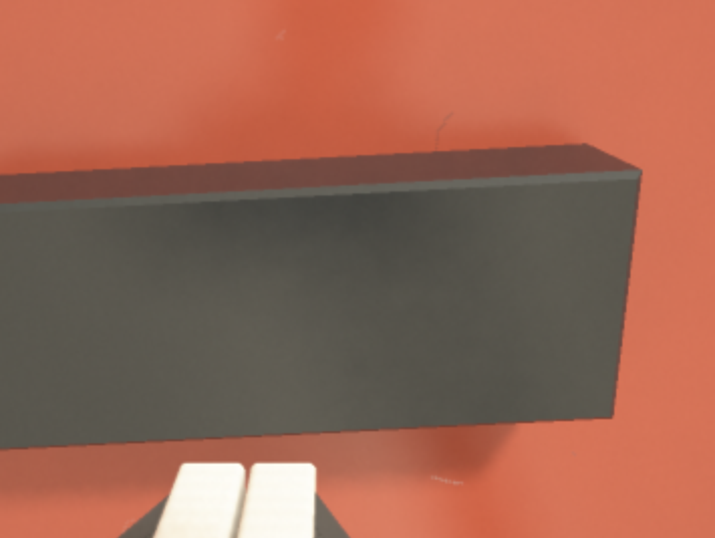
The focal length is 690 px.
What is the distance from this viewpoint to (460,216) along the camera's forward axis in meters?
0.121

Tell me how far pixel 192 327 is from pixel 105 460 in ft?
0.218

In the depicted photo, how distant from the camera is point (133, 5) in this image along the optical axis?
137 millimetres

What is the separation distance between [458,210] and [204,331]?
5.1 cm

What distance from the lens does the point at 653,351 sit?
0.541 feet

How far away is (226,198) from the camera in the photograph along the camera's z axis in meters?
0.119

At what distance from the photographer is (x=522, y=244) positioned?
12.3 cm

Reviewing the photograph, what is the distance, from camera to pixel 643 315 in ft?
0.531

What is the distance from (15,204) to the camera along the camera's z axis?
11.8 centimetres

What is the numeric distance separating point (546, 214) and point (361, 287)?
1.36 inches

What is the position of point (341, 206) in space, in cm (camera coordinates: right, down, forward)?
(-0.3, -1.1, 11.9)

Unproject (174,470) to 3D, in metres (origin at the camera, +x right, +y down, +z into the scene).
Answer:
(-0.046, 0.051, 0.171)

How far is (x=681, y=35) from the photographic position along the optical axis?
0.142 m
